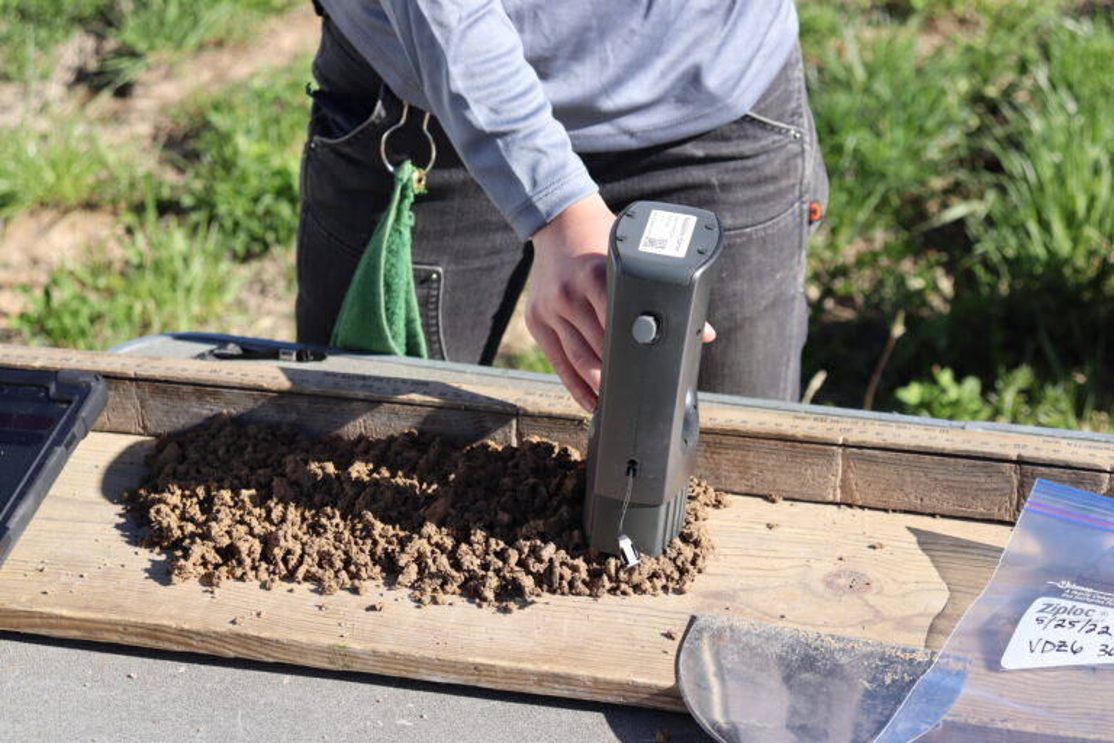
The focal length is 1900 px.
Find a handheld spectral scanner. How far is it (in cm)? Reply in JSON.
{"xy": [649, 376], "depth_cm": 123.2}
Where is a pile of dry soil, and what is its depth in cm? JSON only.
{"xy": [390, 517], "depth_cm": 137.2}
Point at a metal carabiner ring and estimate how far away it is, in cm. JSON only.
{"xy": [398, 126], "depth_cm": 157.9}
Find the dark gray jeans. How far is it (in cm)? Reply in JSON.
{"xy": [498, 263], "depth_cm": 167.4}
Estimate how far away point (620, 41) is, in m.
1.486
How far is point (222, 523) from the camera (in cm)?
136.6
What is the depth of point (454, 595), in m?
1.319
